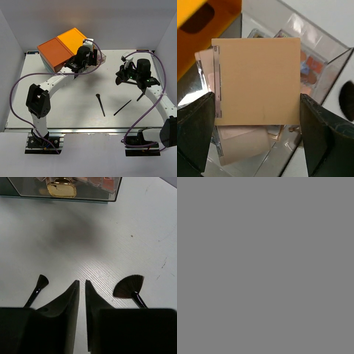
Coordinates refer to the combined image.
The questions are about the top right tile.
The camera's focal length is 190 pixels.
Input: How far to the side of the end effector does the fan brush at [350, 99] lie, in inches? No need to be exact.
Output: right: 7 inches
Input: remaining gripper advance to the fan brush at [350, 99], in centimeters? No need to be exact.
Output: 12 centimeters
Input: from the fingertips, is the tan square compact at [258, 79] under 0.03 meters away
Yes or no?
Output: yes
